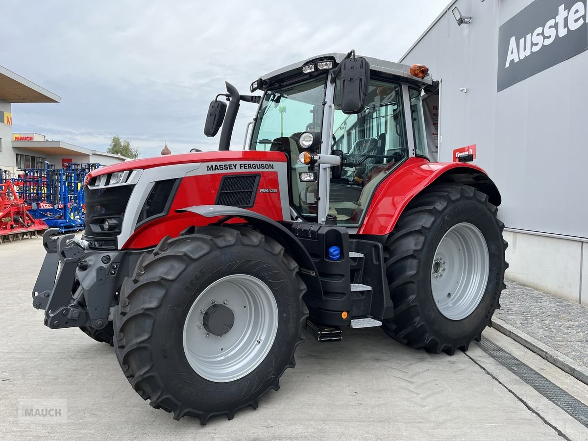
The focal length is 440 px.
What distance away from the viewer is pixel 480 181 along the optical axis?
14.7 feet

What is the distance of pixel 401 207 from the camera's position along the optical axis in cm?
362

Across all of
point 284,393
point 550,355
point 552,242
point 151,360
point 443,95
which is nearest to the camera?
point 151,360

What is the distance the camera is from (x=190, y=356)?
9.10 ft

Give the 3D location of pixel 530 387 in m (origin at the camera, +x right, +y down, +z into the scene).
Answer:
(1.76, 1.24, 3.30)

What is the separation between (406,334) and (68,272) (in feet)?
8.76

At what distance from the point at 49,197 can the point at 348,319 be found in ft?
52.5

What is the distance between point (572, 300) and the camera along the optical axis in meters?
5.46

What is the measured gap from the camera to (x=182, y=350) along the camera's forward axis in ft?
8.70

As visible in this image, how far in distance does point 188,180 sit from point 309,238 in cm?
101

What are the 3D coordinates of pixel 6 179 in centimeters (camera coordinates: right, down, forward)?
(-917, -132, 1418)

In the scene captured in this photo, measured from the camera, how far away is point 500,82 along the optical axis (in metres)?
7.16

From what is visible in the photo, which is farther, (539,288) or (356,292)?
(539,288)

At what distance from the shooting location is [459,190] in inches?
156

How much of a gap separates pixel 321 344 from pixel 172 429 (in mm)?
1827

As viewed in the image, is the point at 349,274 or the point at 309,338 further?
the point at 309,338

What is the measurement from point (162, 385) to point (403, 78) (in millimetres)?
3286

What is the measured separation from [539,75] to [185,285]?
5.82 meters

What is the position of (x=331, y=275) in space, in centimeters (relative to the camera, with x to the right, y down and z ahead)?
(29, 41, 334)

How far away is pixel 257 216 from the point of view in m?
2.96

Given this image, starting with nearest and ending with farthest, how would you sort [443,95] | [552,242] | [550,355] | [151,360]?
[151,360]
[550,355]
[552,242]
[443,95]

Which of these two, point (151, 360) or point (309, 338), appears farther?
point (309, 338)

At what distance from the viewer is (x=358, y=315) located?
3.53m
